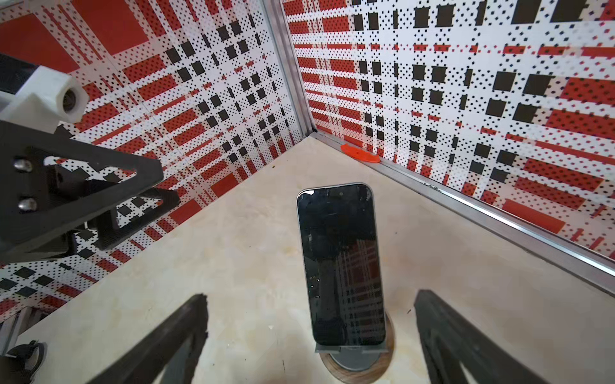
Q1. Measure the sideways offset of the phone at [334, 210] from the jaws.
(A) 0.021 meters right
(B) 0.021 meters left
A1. (A)

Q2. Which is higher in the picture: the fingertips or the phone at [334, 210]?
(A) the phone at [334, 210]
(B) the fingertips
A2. (A)

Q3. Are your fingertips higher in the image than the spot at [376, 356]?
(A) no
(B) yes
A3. (B)

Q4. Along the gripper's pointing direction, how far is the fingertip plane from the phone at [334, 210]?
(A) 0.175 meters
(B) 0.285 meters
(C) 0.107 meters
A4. (C)

